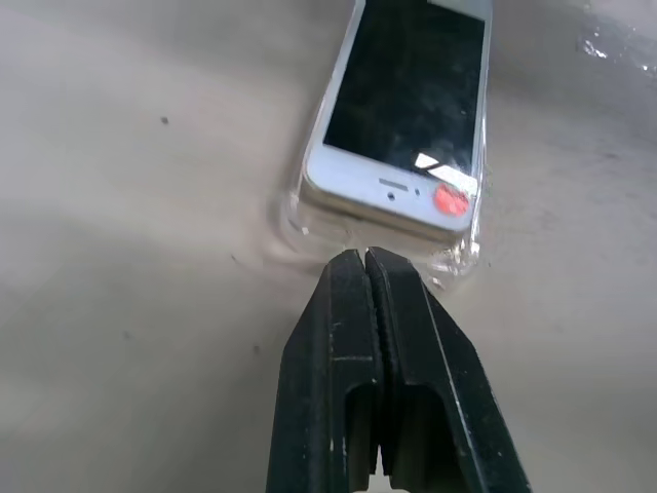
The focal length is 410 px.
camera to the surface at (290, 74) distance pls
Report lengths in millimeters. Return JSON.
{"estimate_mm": 141}
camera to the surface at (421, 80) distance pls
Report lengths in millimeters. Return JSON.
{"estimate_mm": 133}
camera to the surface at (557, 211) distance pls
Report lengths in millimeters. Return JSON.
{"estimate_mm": 136}
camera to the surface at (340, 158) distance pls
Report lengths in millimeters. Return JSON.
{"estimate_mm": 115}
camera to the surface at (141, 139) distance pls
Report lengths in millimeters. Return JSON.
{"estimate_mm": 119}
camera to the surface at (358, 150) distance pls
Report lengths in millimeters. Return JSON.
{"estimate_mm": 118}
